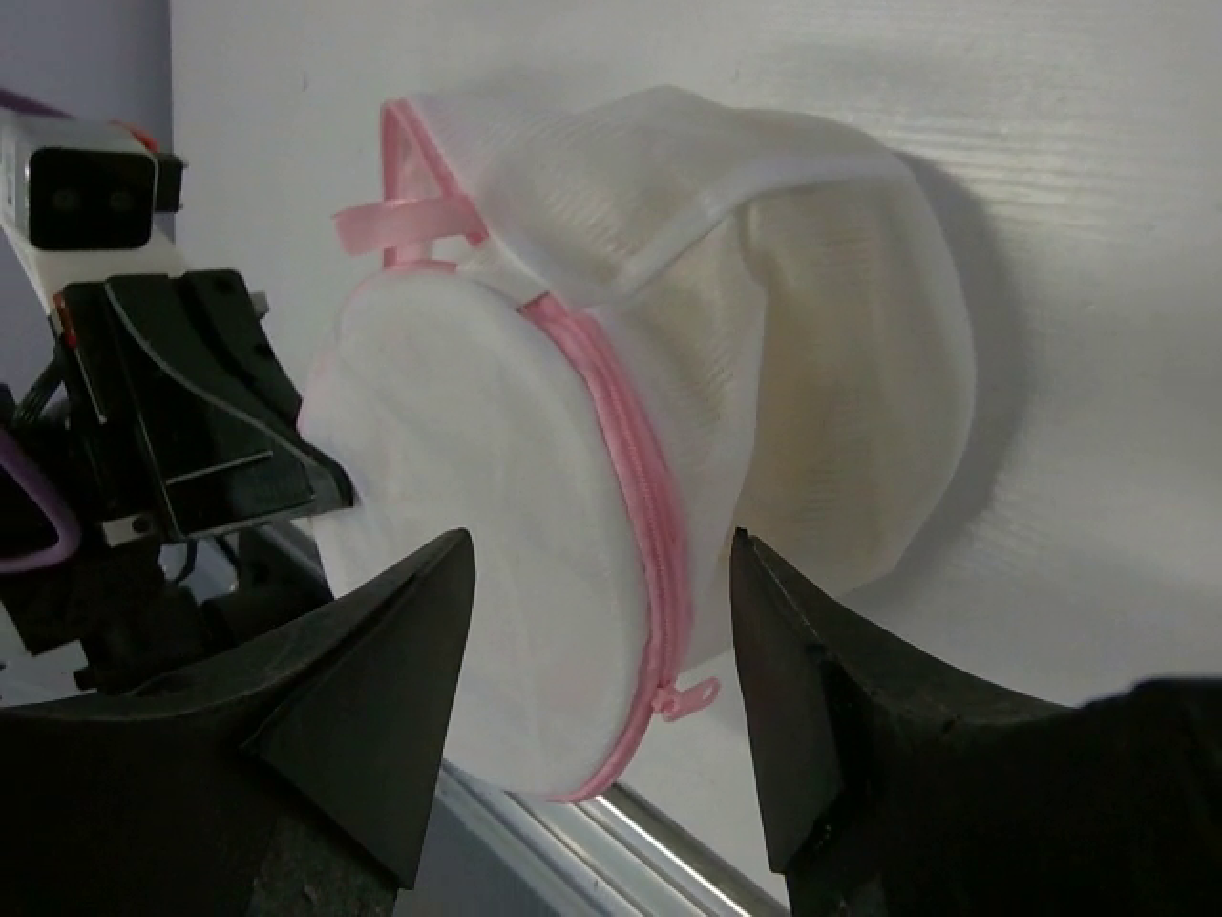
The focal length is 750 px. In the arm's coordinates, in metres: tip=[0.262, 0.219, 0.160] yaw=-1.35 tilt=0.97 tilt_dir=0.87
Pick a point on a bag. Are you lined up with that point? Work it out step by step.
Bag: at (690, 333)
Spot straight below the gripper: (666, 528)
Gap right in the picture ≈ -0.011 m (as if seen from straight overhead; perspective puts the point's pixel right of the landing spot)
Gap up in the picture ≈ 0.041 m
Picture right, in the arm's axes = (cos(yaw), sin(yaw)) = (cos(-1.35), sin(-1.35)) = (0.219, -0.976)
Picture up, in the arm's axes = (-sin(yaw), cos(yaw)) = (0.976, 0.219)
Move = gap right × picture right + gap up × picture up = -0.011 × (0.219, -0.976) + 0.041 × (0.976, 0.219) = (0.038, 0.020) m
New position = tip + move = (0.262, 0.219) + (0.038, 0.020) = (0.300, 0.239) m
Length of the move = √(0.038² + 0.020²) = 0.043 m
Lined up (within 0.02 m)? 0.043 ≥ 0.02, so no
